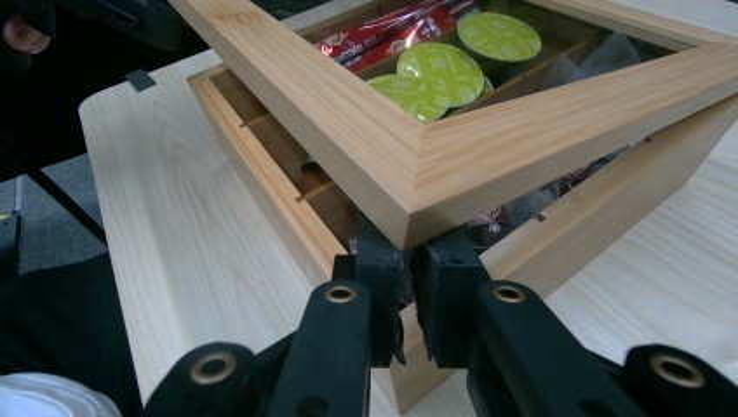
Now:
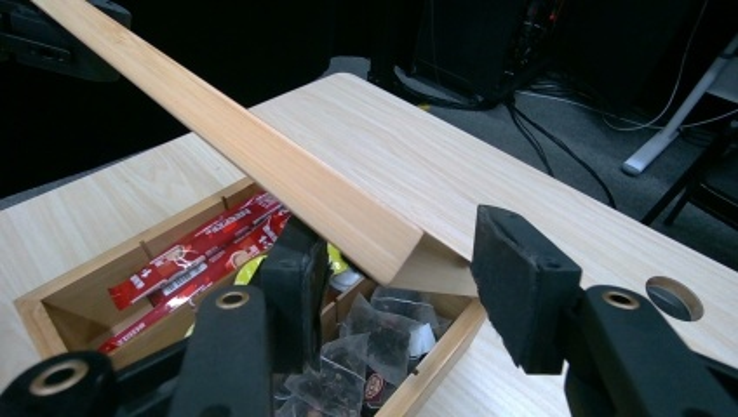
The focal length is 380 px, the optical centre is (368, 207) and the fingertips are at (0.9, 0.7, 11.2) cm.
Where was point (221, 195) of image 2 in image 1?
[377, 3]
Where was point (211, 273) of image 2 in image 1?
[369, 60]
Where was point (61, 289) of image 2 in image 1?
[225, 70]
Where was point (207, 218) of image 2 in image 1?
[362, 20]
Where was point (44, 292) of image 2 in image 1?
[211, 71]
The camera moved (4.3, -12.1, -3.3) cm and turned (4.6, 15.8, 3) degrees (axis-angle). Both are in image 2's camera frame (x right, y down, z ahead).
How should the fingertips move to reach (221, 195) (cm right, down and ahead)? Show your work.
Match in image 1: (377, 3)
Lens distortion: small
With the camera's turn undone = (377, 3) rotated by (-4.6, -15.8, -3) degrees = (262, 37)
Disparity in y = 37 - 195 = -158 px
Pixels from centre = 37 - 207 = -170 px
Depth = (focal length * move down - pixels from centre * move ahead) / disparity = (380 * (-12.1) - (-170) * (-3.3)) / (-158) = (-4598 - 561) / (-158) = -5159 / (-158) = 32.7 cm
Right of the camera = (x - centre x) * depth / focal length = (221 - 368) * 32.7 / 380 = -12.6 cm
Down from the camera = (y - centre y) * depth / focal length = (195 - 207) * 32.7 / 380 = -1.0 cm
Offset = (right, down, depth) - fingertips = (-12.6, -1.0, 32.7) - (0.9, 0.7, 11.2) = (-13.5, -1.7, 21.5) cm
Between the fingers? no
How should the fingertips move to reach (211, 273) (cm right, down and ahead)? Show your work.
Match in image 1: (369, 60)
Lens distortion: small
With the camera's turn undone = (369, 60) rotated by (-4.6, -15.8, -3) degrees = (256, 92)
Disparity in y = 92 - 273 = -181 px
Pixels from centre = 92 - 207 = -115 px
Depth = (focal length * move down - pixels from centre * move ahead) / disparity = (380 * (-12.1) - (-115) * (-3.3)) / (-181) = (-4598 - 379.5) / (-181) = -4977.5 / (-181) = 27.5 cm
Right of the camera = (x - centre x) * depth / focal length = (211 - 368) * 27.5 / 380 = -11.4 cm
Down from the camera = (y - centre y) * depth / focal length = (273 - 207) * 27.5 / 380 = 4.8 cm
Offset = (right, down, depth) - fingertips = (-11.4, 4.8, 27.5) - (0.9, 0.7, 11.2) = (-12.3, 4.1, 16.3) cm
Between the fingers? no
